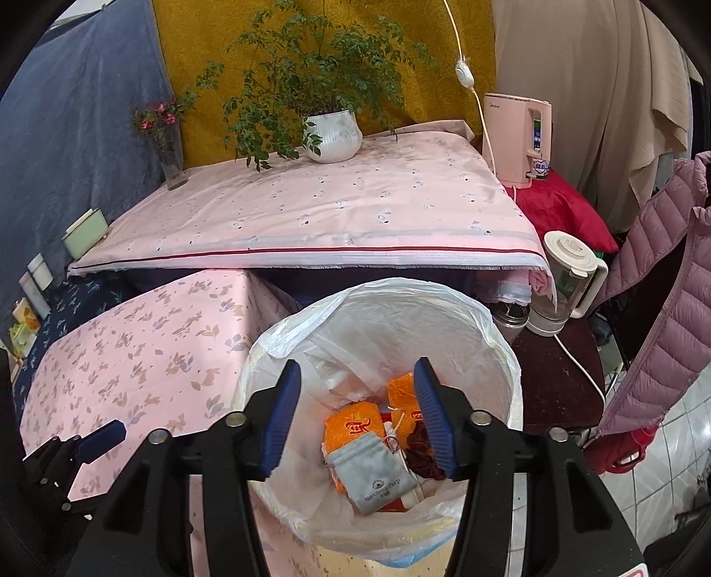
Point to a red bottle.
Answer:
[622, 448]

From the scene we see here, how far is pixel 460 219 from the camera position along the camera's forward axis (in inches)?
13.82

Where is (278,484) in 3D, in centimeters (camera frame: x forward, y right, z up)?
(18.1, -6.4, -15.2)

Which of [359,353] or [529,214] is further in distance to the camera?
[529,214]

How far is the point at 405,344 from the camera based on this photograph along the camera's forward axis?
13.07 inches

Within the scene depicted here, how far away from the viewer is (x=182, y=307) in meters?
0.354

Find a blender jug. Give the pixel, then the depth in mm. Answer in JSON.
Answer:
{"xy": [565, 279], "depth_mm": 463}

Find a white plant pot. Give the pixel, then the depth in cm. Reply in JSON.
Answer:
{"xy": [333, 135], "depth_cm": 59.4}

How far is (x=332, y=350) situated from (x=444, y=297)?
141 mm

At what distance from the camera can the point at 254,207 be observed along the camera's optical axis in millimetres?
503

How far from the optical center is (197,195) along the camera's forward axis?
27.09 inches

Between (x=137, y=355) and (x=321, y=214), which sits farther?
(x=321, y=214)

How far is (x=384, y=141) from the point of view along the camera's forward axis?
0.766 metres

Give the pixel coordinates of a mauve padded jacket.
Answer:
(689,314)

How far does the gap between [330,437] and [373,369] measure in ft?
0.364

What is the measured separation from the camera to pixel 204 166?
1.021m

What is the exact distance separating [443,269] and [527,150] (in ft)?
1.496

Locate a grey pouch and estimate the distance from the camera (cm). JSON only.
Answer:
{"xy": [378, 475], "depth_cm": 27.6}

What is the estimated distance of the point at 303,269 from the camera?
0.422m

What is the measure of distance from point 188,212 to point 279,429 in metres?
0.697

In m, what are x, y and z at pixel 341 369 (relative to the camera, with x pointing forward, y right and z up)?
(0.340, -0.019, -0.090)

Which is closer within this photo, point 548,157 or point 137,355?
point 137,355

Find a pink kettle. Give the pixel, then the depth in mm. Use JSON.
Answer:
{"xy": [517, 132], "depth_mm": 485}
